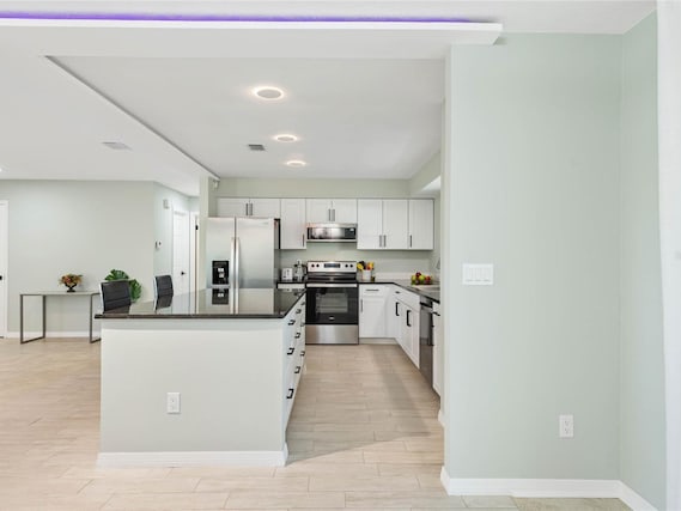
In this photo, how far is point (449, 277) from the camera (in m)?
2.31

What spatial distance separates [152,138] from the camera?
4133 mm

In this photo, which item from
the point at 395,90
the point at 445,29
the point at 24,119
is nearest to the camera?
the point at 445,29

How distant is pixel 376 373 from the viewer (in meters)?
4.60

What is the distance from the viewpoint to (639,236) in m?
2.16

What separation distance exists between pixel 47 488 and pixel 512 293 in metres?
2.71

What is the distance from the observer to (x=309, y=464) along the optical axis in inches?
102

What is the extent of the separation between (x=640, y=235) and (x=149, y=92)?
3200mm

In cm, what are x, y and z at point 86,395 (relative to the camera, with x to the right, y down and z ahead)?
(-227, 125, 383)

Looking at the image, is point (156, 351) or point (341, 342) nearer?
point (156, 351)

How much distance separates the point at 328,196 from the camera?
6.45m

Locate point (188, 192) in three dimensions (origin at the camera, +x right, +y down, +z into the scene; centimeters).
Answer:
(-273, -114, 770)

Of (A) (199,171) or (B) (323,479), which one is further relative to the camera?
(A) (199,171)

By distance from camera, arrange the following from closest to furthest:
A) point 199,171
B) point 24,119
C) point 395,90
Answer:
point 395,90
point 24,119
point 199,171

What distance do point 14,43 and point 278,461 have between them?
8.94 feet

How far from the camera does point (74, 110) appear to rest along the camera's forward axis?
3386 millimetres

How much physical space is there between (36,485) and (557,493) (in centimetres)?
281

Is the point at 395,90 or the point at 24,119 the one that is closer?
the point at 395,90

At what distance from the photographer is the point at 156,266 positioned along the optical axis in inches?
262

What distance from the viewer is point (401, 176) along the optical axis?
623cm

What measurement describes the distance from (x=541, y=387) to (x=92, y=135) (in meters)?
4.31

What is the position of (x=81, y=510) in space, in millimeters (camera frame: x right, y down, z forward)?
(-1274, 1256, 2111)

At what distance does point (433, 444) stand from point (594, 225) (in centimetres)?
170
